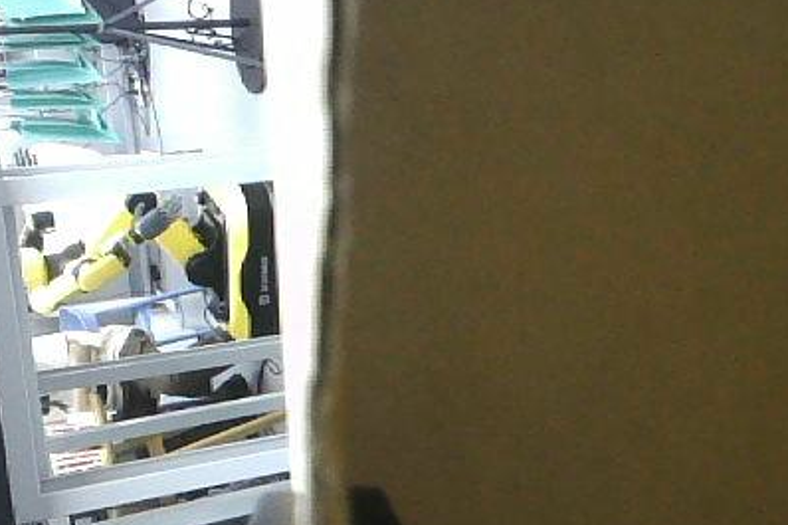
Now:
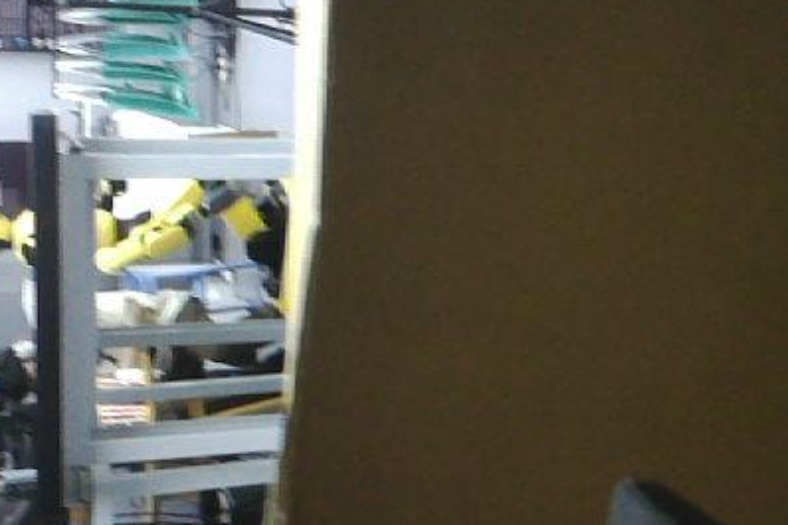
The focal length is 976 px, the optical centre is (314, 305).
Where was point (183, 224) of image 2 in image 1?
[116, 253]
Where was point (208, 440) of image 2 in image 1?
[174, 478]
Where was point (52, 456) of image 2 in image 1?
[4, 515]
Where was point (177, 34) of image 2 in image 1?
[85, 57]
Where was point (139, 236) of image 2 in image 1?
[72, 271]
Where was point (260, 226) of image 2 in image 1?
[197, 248]
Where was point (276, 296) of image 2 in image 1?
[225, 318]
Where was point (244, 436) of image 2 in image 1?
[211, 469]
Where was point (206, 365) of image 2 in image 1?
[160, 399]
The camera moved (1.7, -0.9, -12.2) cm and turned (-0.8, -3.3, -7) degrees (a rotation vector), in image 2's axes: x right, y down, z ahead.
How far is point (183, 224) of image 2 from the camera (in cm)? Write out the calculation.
Match in image 1: (116, 253)
Lens distortion: small
Corrected for the turn = (116, 253) rotated by (0.8, 3.3, 7) degrees = (182, 220)
Disparity in y = 220 - 224 = -4 px, too small to triangulate
Estimated depth ≈ 299.7 cm
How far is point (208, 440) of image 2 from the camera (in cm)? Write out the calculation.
Match in image 1: (174, 478)
Lens distortion: small
Corrected for the turn = (174, 478) rotated by (0.8, 3.3, 7) degrees = (212, 448)
Disparity in y = 448 - 440 = 8 px, too small to triangulate
Estimated depth ≈ 176.3 cm
